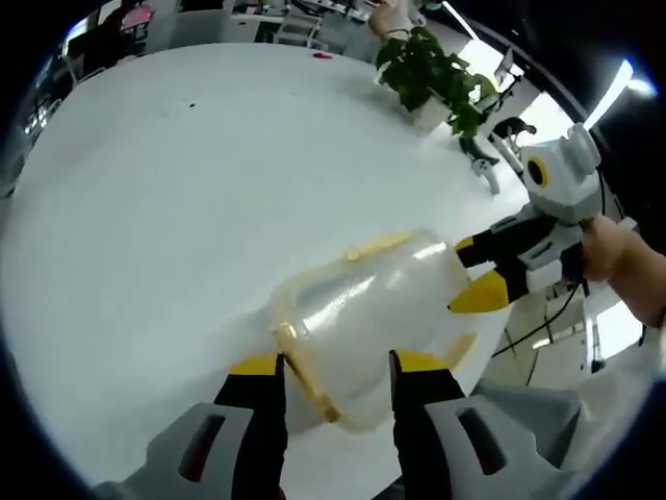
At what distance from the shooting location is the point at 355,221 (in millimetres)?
267

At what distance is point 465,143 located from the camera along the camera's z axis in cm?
63.1

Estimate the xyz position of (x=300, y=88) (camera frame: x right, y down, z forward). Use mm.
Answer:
(-88, -371, 398)

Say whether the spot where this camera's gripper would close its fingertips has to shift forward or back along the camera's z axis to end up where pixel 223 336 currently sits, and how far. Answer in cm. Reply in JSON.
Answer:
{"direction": "forward", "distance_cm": 2.9}

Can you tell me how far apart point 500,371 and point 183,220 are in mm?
2238

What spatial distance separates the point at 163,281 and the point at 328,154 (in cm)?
27.2

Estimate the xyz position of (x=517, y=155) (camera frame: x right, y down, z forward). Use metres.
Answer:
(3.361, -1.791, 2.831)

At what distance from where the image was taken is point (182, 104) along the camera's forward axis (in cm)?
24.5

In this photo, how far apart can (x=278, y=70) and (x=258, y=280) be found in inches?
22.15

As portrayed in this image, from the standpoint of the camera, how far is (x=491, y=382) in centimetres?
22.1

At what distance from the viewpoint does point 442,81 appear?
383mm

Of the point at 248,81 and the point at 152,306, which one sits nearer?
the point at 152,306

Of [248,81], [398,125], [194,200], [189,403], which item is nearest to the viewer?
[189,403]

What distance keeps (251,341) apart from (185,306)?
0.064 m

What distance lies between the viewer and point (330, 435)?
5.69 inches

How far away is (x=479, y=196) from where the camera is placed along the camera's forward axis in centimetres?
50.9

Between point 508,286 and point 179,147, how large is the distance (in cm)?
38.2

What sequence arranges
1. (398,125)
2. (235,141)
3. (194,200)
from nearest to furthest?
(194,200), (235,141), (398,125)

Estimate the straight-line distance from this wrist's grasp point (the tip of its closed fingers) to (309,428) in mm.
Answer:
105

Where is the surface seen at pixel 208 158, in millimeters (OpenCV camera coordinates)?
(-160, -114, 221)

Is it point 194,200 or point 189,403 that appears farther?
point 194,200

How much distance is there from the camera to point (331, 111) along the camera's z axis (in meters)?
0.383

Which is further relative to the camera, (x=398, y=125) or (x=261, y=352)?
(x=398, y=125)

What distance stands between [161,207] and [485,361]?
18.47 inches

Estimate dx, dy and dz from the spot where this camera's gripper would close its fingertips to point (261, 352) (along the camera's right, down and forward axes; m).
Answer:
(-0.061, 0.033, 0.037)

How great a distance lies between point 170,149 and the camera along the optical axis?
0.665 feet

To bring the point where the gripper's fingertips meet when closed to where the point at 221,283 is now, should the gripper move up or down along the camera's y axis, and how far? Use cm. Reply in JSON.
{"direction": "up", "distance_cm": 2.2}
